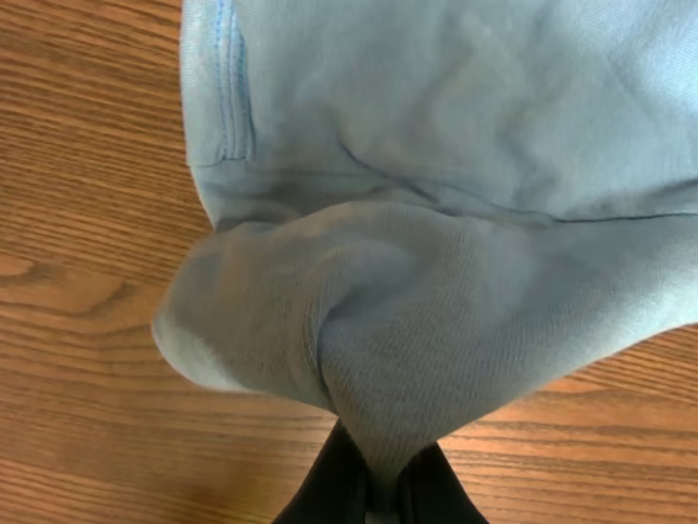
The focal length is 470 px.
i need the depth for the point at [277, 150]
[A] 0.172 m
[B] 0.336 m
A
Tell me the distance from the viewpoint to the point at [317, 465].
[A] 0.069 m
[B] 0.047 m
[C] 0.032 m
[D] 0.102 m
A
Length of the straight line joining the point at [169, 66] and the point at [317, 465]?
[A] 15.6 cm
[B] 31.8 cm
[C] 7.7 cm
A
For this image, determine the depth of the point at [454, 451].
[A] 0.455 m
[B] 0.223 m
B
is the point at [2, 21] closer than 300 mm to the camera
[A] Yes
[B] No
A
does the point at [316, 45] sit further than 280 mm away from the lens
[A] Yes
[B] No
B
